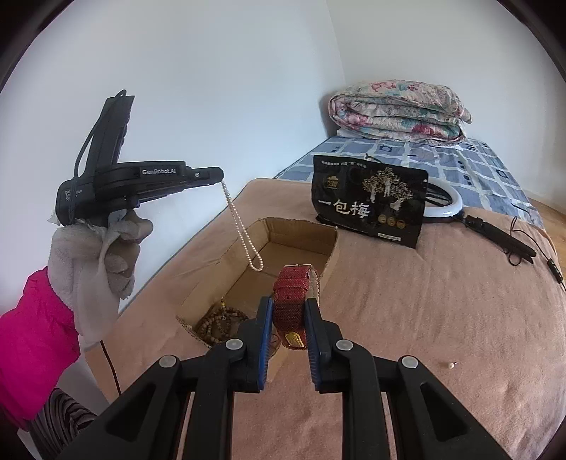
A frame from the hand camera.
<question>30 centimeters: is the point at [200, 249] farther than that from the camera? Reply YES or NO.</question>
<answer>YES</answer>
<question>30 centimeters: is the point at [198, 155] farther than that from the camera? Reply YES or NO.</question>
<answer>YES</answer>
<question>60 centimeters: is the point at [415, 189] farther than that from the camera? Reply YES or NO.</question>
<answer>NO</answer>
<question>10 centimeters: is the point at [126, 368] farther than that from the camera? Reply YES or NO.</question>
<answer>YES</answer>
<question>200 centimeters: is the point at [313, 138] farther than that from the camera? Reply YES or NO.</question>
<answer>NO</answer>
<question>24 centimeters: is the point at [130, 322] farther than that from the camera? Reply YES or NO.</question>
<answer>YES</answer>
